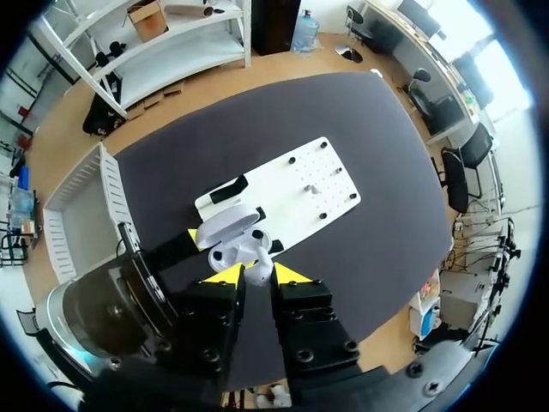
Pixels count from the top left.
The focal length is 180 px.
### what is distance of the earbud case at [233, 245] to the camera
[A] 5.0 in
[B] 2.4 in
[A] 5.0 in

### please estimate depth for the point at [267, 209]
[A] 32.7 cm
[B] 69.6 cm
[A] 32.7 cm

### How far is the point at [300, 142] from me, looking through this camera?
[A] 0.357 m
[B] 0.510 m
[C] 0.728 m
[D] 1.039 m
[A] 0.357 m

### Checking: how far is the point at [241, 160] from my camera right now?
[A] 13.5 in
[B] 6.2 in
[A] 13.5 in

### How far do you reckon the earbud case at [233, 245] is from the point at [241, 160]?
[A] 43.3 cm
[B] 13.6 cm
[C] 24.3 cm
[C] 24.3 cm

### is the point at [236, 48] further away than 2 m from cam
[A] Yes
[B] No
[B] No

